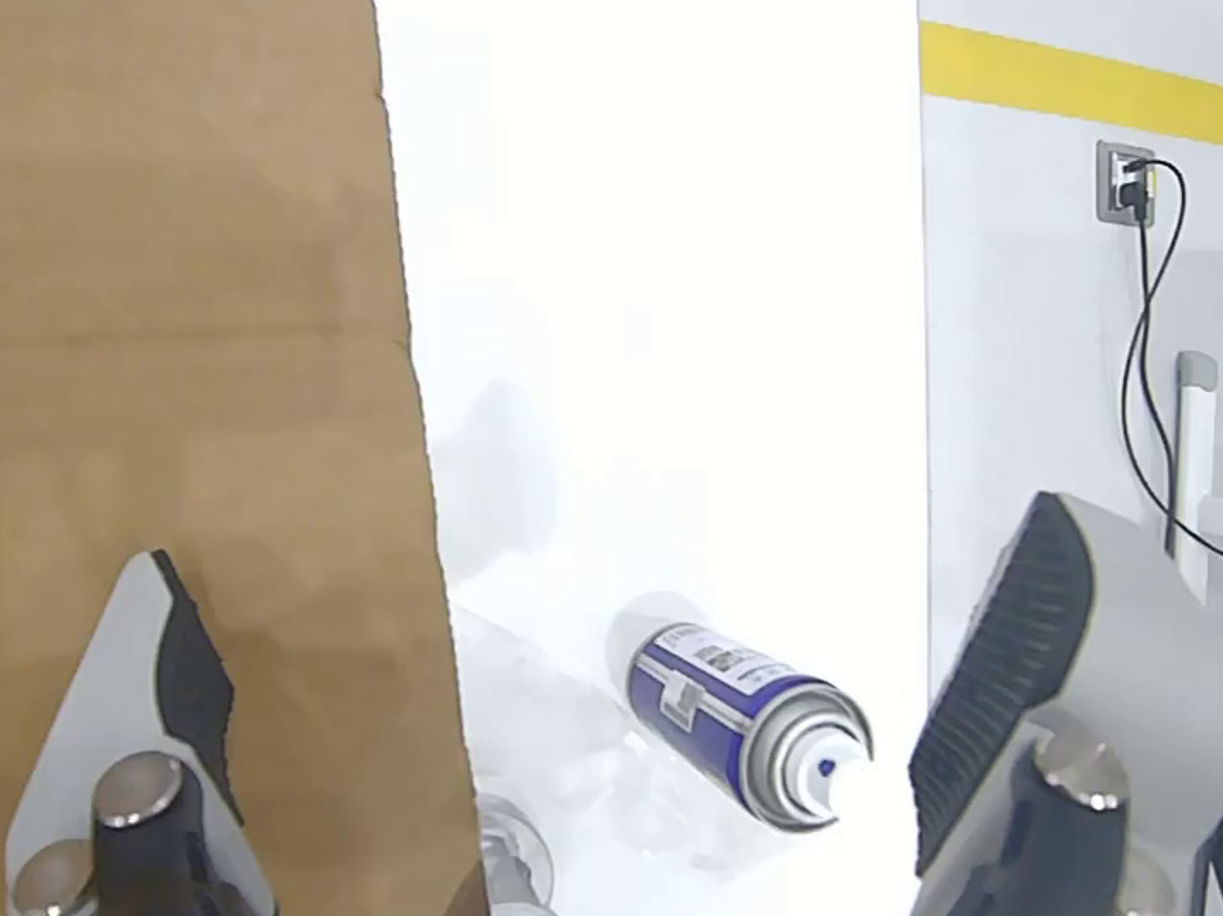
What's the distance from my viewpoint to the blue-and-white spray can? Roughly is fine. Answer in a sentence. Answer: It's 23 centimetres away.
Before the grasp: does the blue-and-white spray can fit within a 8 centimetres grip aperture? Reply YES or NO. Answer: YES.
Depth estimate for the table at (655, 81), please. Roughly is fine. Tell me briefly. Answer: Roughly 30 centimetres from the viewpoint.
